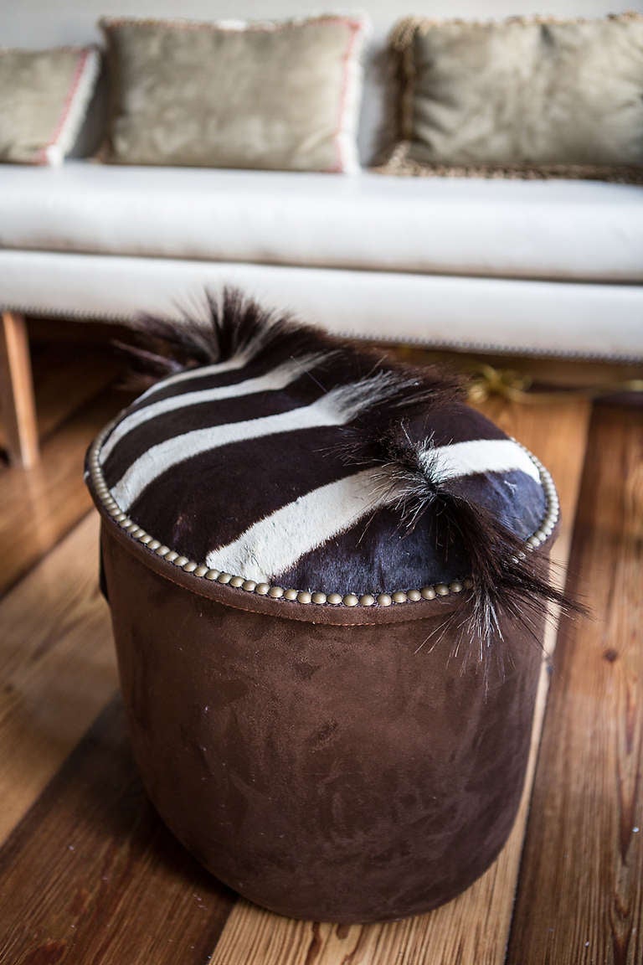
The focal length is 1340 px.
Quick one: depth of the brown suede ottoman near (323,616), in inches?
approx. 43.8 in

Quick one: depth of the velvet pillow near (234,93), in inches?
approx. 94.8 in

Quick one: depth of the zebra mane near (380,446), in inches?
approx. 47.1 in

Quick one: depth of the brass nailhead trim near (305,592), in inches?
approx. 44.0 in

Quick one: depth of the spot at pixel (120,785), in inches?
approx. 58.3 in

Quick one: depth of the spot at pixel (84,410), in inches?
approx. 98.1 in

